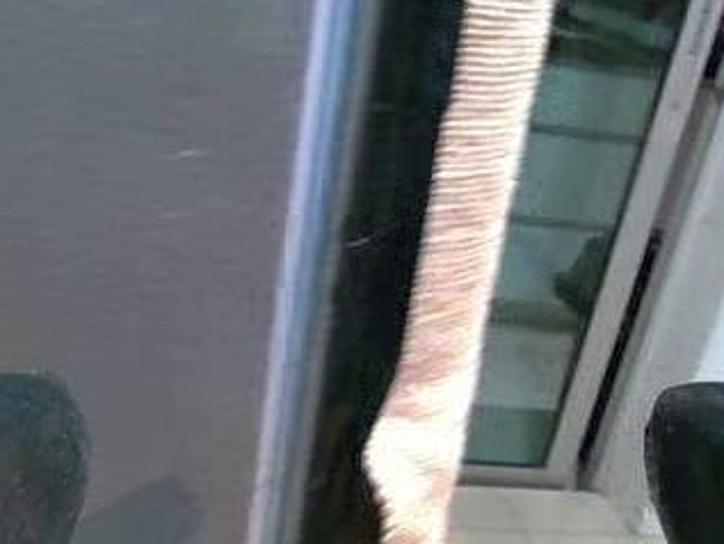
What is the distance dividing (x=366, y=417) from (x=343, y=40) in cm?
6.8

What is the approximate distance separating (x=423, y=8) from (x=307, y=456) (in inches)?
3.32

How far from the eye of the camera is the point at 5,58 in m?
0.138

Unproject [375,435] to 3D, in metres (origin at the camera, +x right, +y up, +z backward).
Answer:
(0.002, -0.031, -0.174)

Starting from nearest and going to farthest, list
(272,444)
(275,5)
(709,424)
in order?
(709,424) < (275,5) < (272,444)

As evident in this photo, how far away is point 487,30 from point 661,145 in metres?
1.195

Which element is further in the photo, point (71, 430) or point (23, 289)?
point (23, 289)

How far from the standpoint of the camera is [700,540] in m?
0.093

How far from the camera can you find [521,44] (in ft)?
0.498

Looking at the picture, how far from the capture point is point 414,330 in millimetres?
167

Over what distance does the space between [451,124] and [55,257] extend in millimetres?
69

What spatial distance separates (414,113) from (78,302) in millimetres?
65

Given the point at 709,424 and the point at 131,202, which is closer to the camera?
the point at 709,424

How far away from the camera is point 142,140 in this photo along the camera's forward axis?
14.7 centimetres

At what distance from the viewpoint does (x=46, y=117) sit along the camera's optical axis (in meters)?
0.142

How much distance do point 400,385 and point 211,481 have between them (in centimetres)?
4.2

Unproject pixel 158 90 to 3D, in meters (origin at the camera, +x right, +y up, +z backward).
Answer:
(-0.032, 0.028, -0.144)

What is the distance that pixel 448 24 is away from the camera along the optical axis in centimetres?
14.5

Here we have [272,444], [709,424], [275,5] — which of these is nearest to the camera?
[709,424]

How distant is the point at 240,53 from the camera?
0.474 ft

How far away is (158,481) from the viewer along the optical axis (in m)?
0.177

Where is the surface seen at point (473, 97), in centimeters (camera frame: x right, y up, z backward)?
(1.8, 2.8, -15.2)
